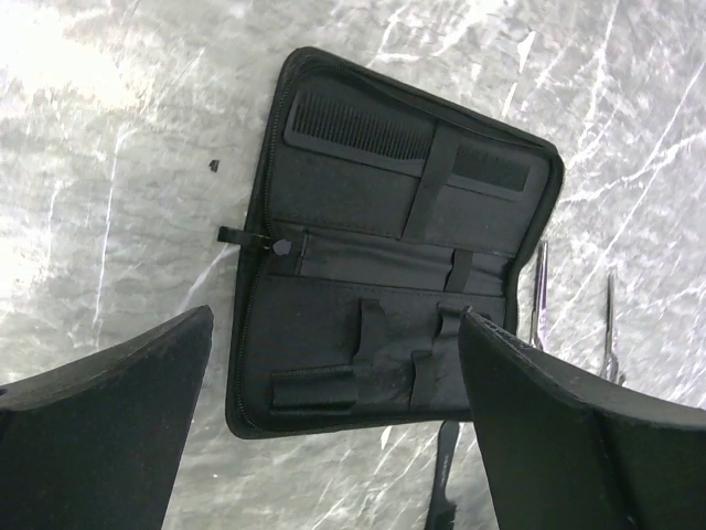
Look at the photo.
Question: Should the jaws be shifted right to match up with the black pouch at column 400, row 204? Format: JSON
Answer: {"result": true}

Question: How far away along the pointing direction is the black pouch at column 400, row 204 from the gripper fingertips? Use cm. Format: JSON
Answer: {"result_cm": 12.3}

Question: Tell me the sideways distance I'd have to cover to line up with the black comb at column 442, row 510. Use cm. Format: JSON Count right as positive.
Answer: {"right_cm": 8.8}

